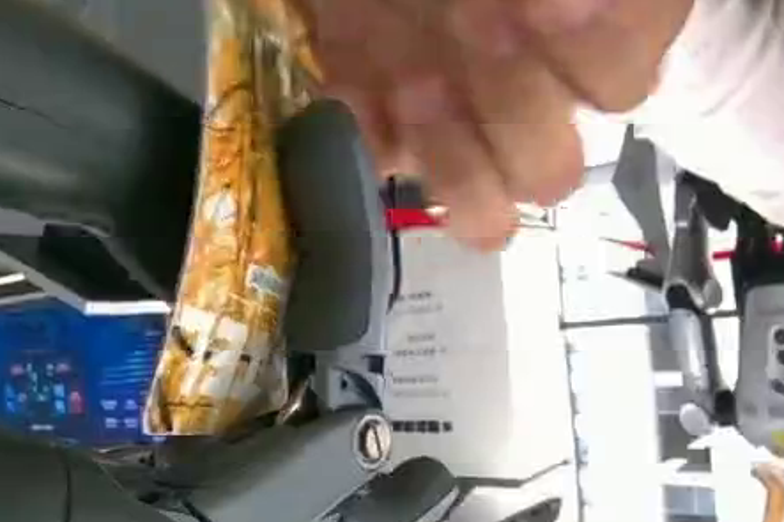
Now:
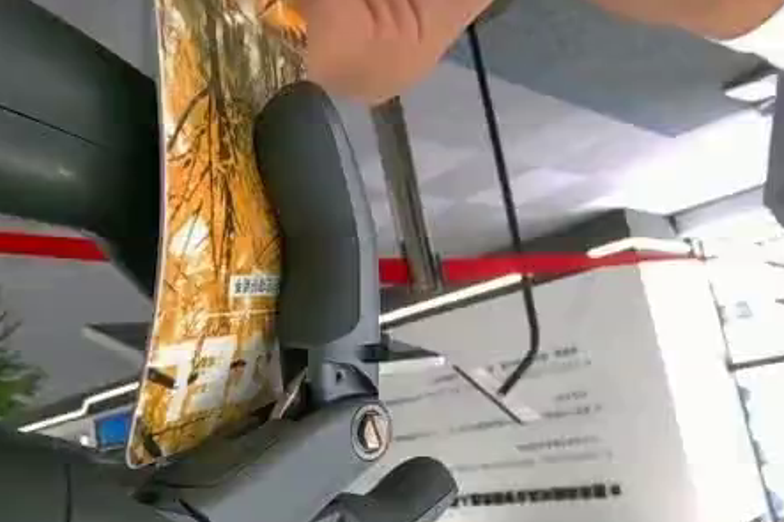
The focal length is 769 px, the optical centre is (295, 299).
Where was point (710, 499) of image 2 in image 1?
[528, 442]
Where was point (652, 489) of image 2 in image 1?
[480, 429]
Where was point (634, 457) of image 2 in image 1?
[468, 399]
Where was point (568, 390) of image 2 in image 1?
[420, 331]
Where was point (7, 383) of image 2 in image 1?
out of view
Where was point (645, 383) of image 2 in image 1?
[487, 332]
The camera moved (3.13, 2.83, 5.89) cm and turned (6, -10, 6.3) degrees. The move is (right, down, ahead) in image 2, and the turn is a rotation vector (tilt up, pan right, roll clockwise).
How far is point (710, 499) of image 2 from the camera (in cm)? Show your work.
Match in image 1: (528, 442)
Lens distortion: small
With the camera's turn undone = (528, 442) rotated by (-6, 10, -6.3) degrees = (713, 504)
Parallax in y = 504 − 499 = 5 px, too small to triangulate
Estimated depth ≈ 472.5 cm
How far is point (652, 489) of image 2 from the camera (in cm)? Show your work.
Match in image 1: (480, 429)
Lens distortion: small
With the camera's turn undone = (480, 429) rotated by (-6, 10, -6.3) degrees = (655, 494)
Parallax in y = 494 − 489 = 5 px, too small to triangulate
Estimated depth ≈ 488.9 cm
